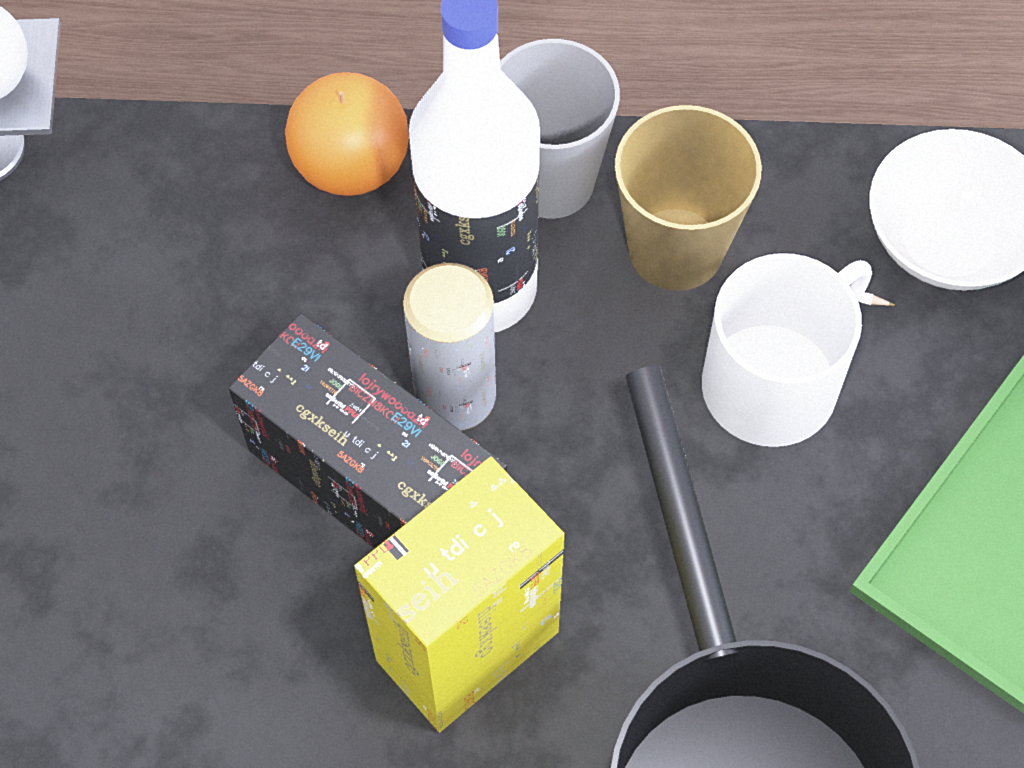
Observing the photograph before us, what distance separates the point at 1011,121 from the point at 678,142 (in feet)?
3.985

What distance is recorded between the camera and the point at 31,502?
1.179 meters

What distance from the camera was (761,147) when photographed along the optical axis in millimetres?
1293

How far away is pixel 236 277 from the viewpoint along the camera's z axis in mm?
1250

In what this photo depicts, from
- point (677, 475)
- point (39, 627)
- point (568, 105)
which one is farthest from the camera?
point (568, 105)

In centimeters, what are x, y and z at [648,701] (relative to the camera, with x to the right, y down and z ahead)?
(7.6, 17.8, 103.7)

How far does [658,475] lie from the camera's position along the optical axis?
106.7cm

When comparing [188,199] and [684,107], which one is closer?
[684,107]

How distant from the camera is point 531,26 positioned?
7.758 feet

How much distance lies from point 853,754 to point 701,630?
0.458 ft

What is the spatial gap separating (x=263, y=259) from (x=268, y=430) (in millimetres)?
177

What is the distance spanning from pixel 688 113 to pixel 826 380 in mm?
199

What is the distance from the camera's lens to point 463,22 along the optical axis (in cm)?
97.2

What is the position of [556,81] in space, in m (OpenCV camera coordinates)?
(0.030, -0.201, 1.234)

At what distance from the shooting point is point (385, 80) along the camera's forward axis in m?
2.329

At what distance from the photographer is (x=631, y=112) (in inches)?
90.82
